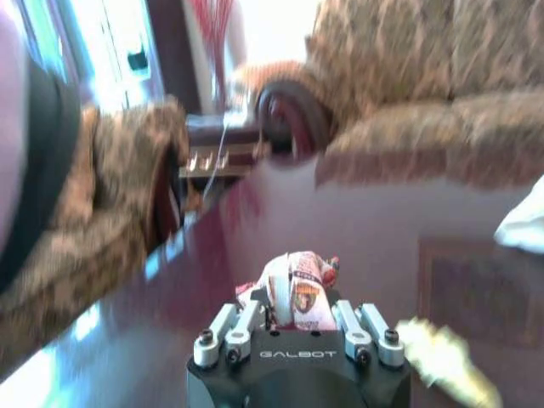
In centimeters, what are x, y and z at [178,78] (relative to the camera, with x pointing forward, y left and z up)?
(225.2, 77.8, 80.0)

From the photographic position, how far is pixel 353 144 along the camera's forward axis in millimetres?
1120

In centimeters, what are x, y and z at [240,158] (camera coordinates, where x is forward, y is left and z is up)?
(147.5, 17.7, 20.2)

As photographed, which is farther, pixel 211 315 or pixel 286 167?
pixel 286 167

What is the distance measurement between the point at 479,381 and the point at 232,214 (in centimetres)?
42.7

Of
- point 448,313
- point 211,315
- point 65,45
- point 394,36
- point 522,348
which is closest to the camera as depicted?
point 522,348

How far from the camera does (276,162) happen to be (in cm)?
80.3

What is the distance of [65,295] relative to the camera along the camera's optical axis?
0.661 metres

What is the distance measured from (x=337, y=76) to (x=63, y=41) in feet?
8.253

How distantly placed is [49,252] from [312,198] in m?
0.681

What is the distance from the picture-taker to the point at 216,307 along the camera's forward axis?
0.329 m

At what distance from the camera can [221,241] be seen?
0.466 meters

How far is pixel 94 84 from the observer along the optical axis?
7.890 feet

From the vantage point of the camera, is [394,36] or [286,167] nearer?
[286,167]

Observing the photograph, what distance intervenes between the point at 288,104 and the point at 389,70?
683 millimetres

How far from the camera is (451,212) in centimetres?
41.3

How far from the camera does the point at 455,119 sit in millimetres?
1072
